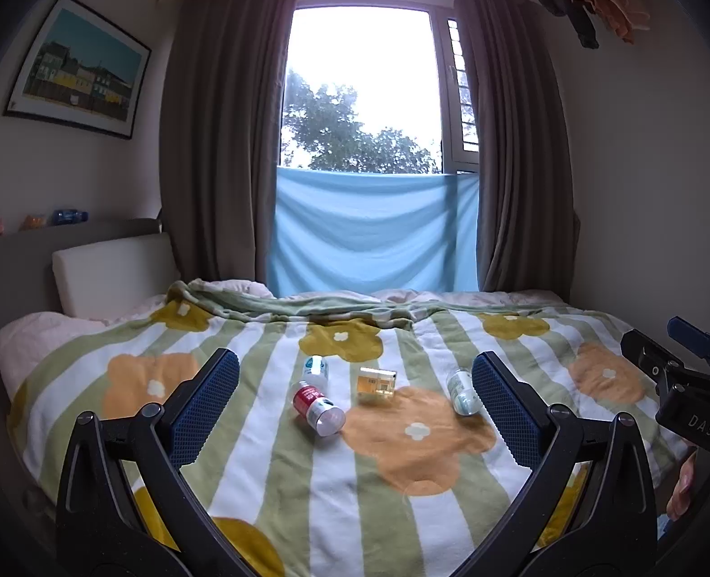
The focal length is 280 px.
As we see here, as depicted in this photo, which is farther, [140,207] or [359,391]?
[140,207]

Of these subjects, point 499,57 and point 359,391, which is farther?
point 499,57

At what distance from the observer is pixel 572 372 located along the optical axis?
53.3cm

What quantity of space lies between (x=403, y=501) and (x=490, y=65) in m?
1.685

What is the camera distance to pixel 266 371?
2.080ft

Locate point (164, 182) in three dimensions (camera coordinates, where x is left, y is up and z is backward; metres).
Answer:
(0.908, 0.491, -1.025)

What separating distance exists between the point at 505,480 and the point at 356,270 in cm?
117.0

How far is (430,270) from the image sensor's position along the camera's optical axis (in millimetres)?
1413

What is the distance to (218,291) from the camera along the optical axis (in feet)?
2.920

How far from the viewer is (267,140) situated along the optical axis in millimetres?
1052

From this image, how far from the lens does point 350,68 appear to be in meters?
1.154

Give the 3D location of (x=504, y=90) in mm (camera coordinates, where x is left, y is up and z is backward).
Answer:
(-745, 965, -960)

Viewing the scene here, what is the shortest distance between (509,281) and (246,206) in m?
1.298

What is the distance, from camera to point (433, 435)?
44.3 centimetres

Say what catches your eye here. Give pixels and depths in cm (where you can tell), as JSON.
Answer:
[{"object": "white headboard cushion", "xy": [113, 273]}, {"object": "flowered blanket", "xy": [311, 491], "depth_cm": 32.4}, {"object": "blue cloth", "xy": [375, 230], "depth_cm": 134.9}, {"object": "red-labelled cup", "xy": [317, 406], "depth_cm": 45.3}]

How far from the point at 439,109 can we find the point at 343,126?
1.766ft

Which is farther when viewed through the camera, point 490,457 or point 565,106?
point 565,106

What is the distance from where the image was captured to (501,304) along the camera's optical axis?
42.52 inches
